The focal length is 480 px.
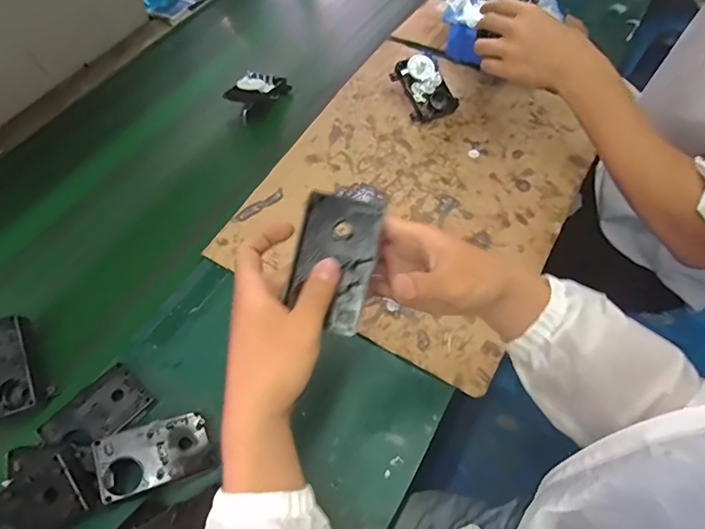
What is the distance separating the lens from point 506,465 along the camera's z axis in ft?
3.64

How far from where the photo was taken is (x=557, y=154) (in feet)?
2.29

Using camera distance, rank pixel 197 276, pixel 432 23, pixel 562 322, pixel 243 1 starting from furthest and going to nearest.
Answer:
pixel 243 1 → pixel 432 23 → pixel 197 276 → pixel 562 322

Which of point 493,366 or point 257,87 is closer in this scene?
point 493,366

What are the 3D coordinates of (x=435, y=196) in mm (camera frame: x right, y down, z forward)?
(113, -93, 654)

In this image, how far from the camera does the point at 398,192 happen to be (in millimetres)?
656

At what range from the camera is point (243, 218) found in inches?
24.96

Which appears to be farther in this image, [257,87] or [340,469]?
[257,87]

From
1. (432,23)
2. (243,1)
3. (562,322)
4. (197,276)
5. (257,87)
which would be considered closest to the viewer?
(562,322)

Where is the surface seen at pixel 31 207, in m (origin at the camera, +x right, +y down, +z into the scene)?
(-0.532, -0.095, 0.766)

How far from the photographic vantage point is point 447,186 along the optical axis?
2.177 feet

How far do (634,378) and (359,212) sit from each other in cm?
27.4

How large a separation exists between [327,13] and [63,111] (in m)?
0.78

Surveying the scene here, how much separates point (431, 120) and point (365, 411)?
0.45 meters

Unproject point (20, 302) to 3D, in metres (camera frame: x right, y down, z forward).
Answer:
(-0.461, 0.052, 0.642)

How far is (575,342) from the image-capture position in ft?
1.33

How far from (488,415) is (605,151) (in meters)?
0.72

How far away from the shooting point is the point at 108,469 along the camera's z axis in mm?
433

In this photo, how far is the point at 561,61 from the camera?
578 mm

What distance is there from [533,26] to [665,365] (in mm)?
406

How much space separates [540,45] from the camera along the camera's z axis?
1.897 ft

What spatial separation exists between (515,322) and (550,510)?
0.15m

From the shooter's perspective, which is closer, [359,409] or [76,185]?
[359,409]
